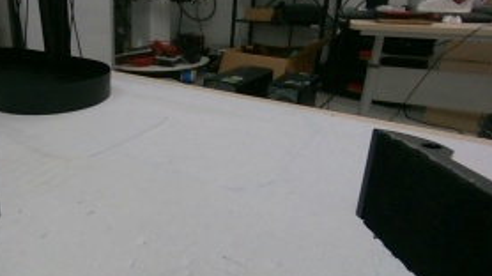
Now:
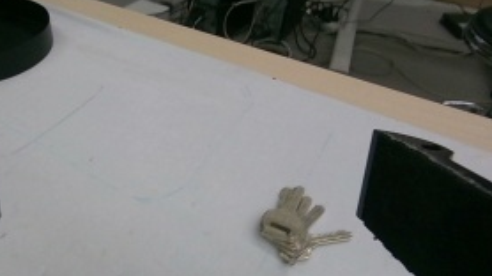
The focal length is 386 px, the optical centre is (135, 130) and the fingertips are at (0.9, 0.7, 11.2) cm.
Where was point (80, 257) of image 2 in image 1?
[182, 229]
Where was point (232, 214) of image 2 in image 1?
[335, 200]
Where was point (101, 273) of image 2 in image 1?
[210, 241]
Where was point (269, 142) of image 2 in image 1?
[349, 152]
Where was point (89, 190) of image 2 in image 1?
[175, 181]
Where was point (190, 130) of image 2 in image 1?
[265, 144]
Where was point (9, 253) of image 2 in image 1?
[102, 226]
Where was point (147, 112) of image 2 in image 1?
[217, 133]
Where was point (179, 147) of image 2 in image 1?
[259, 155]
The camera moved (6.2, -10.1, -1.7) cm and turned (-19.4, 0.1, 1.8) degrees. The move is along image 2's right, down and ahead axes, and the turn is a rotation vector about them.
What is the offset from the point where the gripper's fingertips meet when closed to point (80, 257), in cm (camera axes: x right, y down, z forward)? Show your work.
Same point in image 1: (182, 229)
Lens distortion: small
With the camera's turn undone = (182, 229) rotated by (19.4, -0.1, -1.8) degrees = (181, 95)
Parallax in y = 95 - 257 = -162 px
Pixels from centre = 95 - 130 = -35 px
Depth = (focal length * move down - pixels from centre * move ahead) / parallax = (386 * (-10.1) - (-35) * (-1.7)) / (-162) = (-3898.6 - 59.5) / (-162) = -3958.1 / (-162) = 24.4 cm
Right of the camera = (x - centre x) * depth / focal length = (80 - 135) * 24.4 / 386 = -3.5 cm
Down from the camera = (y - centre y) * depth / focal length = (257 - 130) * 24.4 / 386 = 8.0 cm
From the fingertips = (right, down, depth) - fingertips = (-3.5, 8.0, 24.4) - (0.9, 0.7, 11.2) = (-4.4, 7.3, 13.2) cm
Would closing now pinch that exact spot? no
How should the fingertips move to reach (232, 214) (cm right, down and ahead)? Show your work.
Same point in image 1: (335, 200)
Lens distortion: small
With the camera's turn undone = (335, 200) rotated by (19.4, -0.1, -1.8) degrees = (334, 62)
Parallax in y = 62 - 214 = -152 px
Pixels from centre = 62 - 130 = -68 px
Depth = (focal length * move down - pixels from centre * move ahead) / parallax = (386 * (-10.1) - (-68) * (-1.7)) / (-152) = (-3898.6 - 115.6) / (-152) = -4014.2 / (-152) = 26.4 cm
Right of the camera = (x - centre x) * depth / focal length = (232 - 135) * 26.4 / 386 = 6.6 cm
Down from the camera = (y - centre y) * depth / focal length = (214 - 130) * 26.4 / 386 = 5.7 cm
From the fingertips = (right, down, depth) - fingertips = (6.6, 5.7, 26.4) - (0.9, 0.7, 11.2) = (5.7, 5.0, 15.2) cm
Would closing now pinch that exact spot? no
